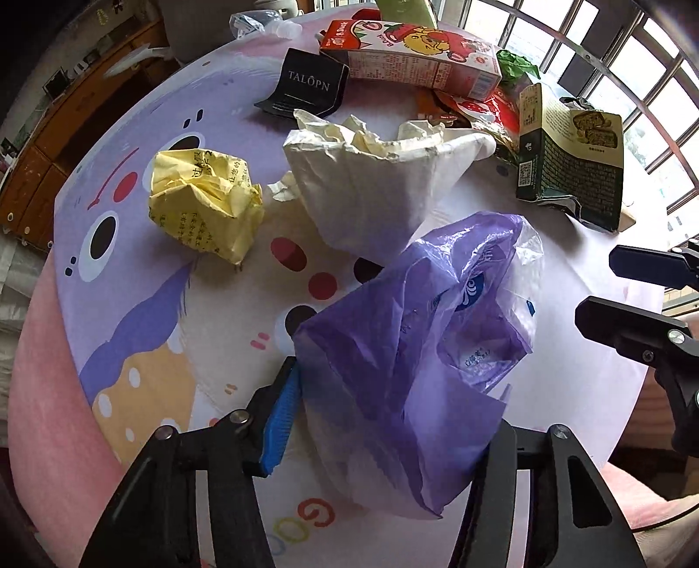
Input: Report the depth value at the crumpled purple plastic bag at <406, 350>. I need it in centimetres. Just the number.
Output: 6.8
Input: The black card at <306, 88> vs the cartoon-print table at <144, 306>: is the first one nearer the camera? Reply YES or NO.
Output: NO
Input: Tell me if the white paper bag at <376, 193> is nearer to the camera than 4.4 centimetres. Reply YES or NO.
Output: NO
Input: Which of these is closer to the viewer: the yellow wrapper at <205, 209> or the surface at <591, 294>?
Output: yellow wrapper at <205, 209>
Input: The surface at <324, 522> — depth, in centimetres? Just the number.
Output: 9.0
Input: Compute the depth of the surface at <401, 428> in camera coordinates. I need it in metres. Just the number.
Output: 0.067
